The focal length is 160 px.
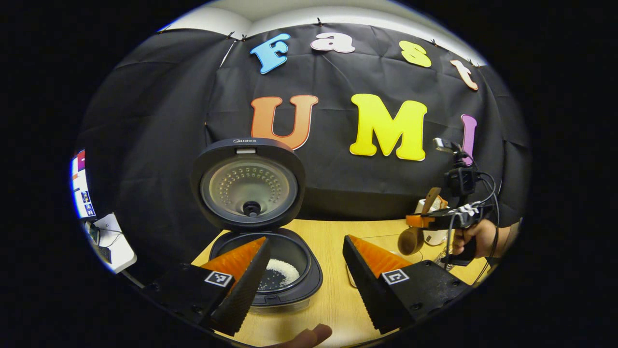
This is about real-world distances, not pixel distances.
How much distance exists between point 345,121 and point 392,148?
0.219m

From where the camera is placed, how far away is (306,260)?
248 mm

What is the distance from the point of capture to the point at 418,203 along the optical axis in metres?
0.531

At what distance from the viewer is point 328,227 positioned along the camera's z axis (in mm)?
592

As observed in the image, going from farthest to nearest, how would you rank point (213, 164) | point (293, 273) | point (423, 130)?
1. point (423, 130)
2. point (293, 273)
3. point (213, 164)

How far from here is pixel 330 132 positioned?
0.577m

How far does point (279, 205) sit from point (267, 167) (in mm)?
109

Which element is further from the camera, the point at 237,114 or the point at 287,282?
the point at 237,114

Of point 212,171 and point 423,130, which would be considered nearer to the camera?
point 212,171

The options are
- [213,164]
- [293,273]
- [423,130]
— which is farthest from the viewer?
[423,130]

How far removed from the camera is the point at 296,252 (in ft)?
0.957

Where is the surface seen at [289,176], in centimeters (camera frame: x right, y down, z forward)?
(-3.2, 0.0, 27.4)

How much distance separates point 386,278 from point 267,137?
25.67 inches

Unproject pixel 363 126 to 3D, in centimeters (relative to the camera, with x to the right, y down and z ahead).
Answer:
(21.5, -21.8, 53.2)

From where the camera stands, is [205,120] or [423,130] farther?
[205,120]

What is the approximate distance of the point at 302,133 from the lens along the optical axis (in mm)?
596

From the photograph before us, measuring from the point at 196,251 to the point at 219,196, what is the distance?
77.3 cm

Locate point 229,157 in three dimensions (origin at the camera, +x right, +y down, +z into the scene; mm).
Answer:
(-116, -31, 205)

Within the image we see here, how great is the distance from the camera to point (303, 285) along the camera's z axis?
0.608 feet

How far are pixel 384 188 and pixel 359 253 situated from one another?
54.1cm

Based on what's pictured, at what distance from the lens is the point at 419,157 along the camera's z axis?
499mm

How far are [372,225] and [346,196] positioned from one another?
0.641ft

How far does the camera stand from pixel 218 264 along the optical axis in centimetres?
8.1
